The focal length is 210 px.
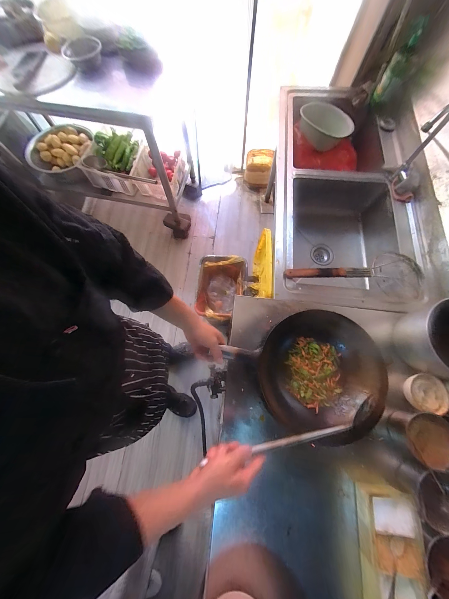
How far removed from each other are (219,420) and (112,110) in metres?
1.705

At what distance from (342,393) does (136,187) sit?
159.2cm

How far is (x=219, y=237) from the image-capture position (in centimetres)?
169.9

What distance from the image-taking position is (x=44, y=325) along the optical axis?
0.213 m

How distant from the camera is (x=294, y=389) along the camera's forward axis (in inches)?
25.52

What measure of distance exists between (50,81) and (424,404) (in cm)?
180.2

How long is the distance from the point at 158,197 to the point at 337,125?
1142mm

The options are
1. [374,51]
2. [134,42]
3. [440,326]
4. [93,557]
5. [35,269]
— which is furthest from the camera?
[374,51]

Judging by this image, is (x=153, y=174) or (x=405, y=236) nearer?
(x=405, y=236)

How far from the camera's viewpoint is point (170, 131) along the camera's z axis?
4.445 ft

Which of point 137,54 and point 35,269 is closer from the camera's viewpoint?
point 35,269

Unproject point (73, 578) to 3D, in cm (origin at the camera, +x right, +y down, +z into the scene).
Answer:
(-20.4, 37.6, 27.7)

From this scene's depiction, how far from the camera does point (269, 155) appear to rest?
178.3 centimetres

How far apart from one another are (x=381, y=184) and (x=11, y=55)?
5.745 feet

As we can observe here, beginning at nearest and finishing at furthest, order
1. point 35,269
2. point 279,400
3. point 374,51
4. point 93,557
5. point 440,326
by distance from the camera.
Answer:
point 35,269 < point 93,557 < point 279,400 < point 440,326 < point 374,51

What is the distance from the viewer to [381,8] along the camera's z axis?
1.358 metres

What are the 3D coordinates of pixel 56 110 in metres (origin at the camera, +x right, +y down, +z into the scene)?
(-0.702, -0.787, 0.859)

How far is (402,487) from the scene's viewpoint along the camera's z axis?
0.551 meters

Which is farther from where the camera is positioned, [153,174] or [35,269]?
[153,174]

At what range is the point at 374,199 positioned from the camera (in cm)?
94.3

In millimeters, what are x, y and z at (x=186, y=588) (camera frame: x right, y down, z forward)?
(-185, 1405, 999)

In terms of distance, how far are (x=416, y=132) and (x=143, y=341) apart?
4.906 feet

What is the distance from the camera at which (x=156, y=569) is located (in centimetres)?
103.3
